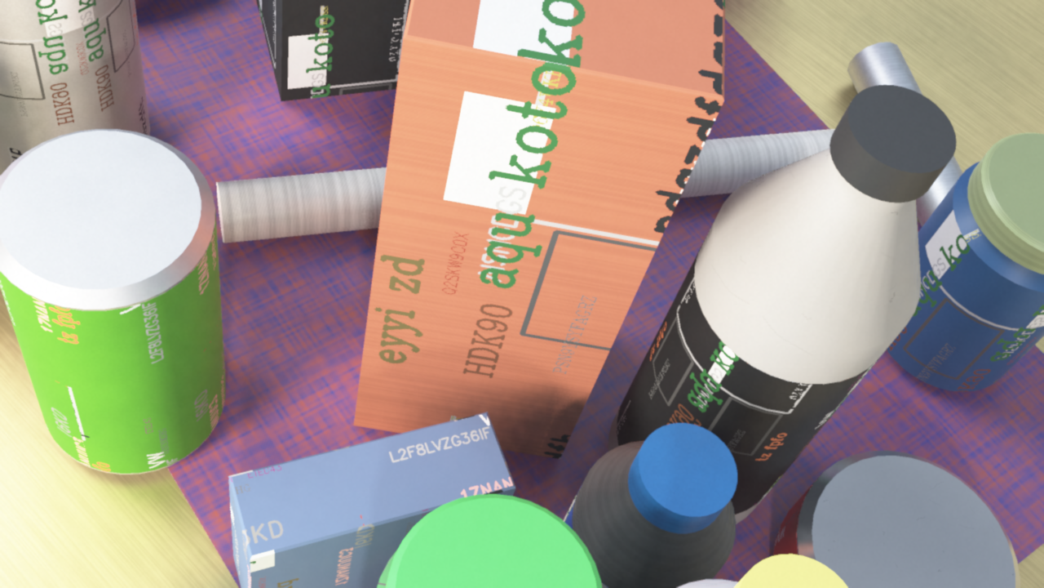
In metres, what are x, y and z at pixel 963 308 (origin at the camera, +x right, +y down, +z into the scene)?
(0.172, 0.006, 0.489)

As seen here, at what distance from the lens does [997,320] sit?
19.11 inches

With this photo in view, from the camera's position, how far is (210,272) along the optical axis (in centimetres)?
38.7

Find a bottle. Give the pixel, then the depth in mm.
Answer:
(795, 292), 358 mm

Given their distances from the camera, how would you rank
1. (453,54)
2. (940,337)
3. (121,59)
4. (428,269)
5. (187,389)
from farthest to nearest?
(940,337), (121,59), (187,389), (428,269), (453,54)

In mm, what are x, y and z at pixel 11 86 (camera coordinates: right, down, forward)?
(-182, -74, 449)

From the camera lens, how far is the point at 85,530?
44.3cm

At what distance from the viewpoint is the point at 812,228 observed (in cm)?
35.0

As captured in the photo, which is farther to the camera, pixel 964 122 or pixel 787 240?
pixel 964 122

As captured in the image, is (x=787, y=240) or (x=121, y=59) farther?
(x=121, y=59)

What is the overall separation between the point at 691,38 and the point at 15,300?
20.8cm

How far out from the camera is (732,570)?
0.48m

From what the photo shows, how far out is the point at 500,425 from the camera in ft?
1.54

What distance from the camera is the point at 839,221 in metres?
0.34

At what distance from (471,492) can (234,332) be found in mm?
145

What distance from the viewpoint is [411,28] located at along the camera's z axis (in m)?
0.31

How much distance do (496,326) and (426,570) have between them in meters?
0.11

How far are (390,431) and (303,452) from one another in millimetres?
34

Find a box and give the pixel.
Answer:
(528,202)
